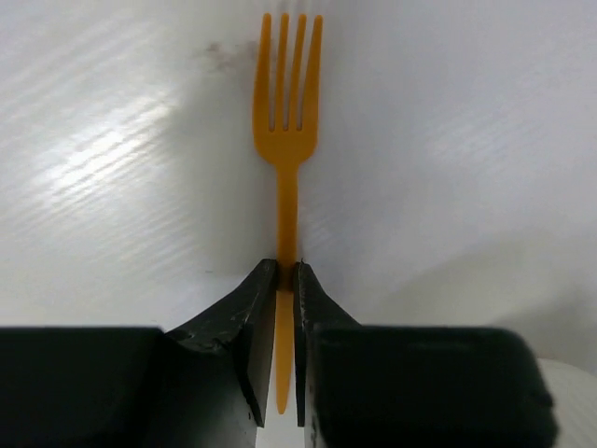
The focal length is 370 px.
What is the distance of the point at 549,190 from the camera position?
15.8 cm

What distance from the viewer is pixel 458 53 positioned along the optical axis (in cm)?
12.6

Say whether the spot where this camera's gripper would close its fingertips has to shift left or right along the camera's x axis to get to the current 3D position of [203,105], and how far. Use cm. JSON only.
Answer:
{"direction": "left", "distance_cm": 2.5}

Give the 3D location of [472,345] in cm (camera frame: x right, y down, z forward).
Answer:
(1.6, 1.1, 3.3)

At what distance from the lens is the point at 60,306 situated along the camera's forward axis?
0.14 metres

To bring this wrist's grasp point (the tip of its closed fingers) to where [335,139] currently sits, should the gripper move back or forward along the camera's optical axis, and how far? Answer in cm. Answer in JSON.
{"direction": "back", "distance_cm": 1.8}

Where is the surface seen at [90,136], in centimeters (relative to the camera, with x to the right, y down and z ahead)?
(-6.7, -2.9, 11.7)

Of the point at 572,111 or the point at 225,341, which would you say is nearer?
the point at 225,341

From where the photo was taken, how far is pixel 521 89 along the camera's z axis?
0.14m

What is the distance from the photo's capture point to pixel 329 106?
12.6cm

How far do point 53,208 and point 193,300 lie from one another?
6.0 centimetres

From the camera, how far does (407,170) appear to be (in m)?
0.14

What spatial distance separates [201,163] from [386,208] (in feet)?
0.24

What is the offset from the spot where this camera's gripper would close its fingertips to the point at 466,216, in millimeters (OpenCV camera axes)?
(78, -21, 6)

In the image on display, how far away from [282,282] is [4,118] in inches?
4.24

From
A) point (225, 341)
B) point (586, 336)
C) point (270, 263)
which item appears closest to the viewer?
point (225, 341)

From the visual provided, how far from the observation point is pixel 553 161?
151 mm

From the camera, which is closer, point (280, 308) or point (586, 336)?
point (280, 308)

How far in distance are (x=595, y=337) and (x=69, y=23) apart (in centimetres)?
28.4

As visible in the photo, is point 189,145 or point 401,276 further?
point 401,276

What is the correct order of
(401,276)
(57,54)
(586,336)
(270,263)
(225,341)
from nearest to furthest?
(225,341)
(57,54)
(270,263)
(401,276)
(586,336)

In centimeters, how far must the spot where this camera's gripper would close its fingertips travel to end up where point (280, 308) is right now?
1.8

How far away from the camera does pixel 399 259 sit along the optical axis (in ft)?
0.52

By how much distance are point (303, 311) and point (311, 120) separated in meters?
0.07

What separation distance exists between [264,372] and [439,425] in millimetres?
93

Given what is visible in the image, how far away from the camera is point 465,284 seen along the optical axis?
172mm

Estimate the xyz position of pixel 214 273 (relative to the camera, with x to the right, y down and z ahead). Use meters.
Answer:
(-0.034, 0.019, 0.147)
